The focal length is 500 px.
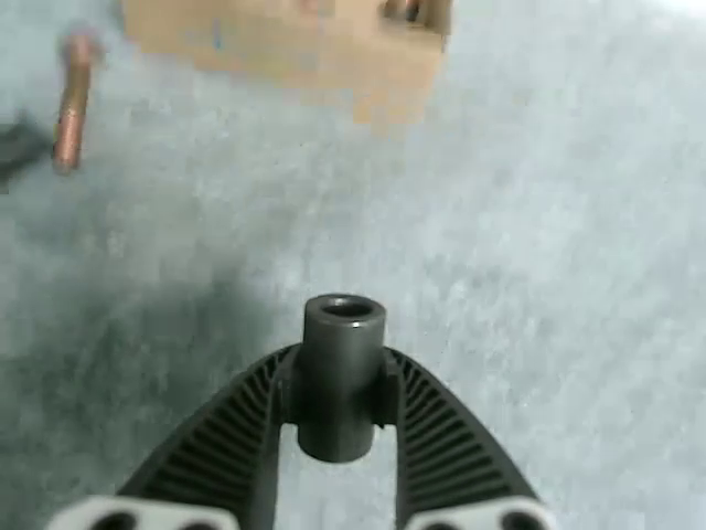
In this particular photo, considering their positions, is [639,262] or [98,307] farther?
[639,262]

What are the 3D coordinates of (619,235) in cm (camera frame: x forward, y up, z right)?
(25.9, 1.5, 13.2)

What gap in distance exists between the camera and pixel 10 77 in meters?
0.230

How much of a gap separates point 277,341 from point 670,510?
0.174 m

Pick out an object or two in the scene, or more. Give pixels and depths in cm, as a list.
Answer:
- black sleeve (341, 326): 11.0 cm

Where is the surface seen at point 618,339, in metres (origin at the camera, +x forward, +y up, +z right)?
(0.232, -0.034, 0.118)

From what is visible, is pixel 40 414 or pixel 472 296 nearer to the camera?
pixel 40 414

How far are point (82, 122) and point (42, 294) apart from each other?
3.25 inches

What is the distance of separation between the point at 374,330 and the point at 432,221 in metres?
0.132

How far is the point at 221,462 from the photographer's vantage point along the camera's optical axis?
0.281ft

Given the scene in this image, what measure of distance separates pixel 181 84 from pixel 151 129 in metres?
0.032

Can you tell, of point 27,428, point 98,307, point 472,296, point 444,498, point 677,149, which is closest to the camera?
point 444,498

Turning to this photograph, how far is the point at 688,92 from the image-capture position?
32.4cm

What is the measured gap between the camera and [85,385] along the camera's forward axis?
180 mm

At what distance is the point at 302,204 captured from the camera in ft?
0.750

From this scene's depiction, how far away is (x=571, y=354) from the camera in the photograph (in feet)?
0.734

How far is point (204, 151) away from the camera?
0.233 m

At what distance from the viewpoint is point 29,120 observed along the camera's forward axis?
8.74 inches
